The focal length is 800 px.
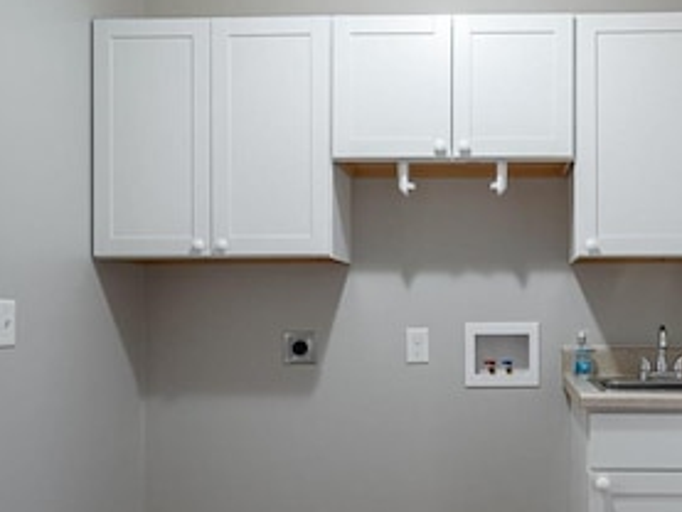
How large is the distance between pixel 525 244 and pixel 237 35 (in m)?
1.19

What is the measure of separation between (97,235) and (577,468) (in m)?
1.68

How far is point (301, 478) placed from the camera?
9.59 ft

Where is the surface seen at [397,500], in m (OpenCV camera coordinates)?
(0.21, 0.89, 2.85)

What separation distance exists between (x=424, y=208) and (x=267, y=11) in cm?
91

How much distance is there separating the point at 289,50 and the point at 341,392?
46.8 inches

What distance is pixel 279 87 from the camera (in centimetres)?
269

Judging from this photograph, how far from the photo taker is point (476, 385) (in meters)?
2.81

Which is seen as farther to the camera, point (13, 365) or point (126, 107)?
point (126, 107)

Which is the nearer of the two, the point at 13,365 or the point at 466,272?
the point at 13,365

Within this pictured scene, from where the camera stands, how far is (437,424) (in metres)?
2.84

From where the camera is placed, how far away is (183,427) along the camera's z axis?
9.93 ft

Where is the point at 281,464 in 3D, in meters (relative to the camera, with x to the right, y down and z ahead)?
(-0.20, 0.76, 2.94)

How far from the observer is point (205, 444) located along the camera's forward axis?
3.01 meters

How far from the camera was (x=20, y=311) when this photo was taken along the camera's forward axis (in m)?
2.36

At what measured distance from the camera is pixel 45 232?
2500mm

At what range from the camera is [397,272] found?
9.52 ft

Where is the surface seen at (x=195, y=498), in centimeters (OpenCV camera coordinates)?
(-51, 89, 300)

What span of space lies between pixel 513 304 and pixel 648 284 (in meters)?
0.49

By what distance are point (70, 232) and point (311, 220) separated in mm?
720
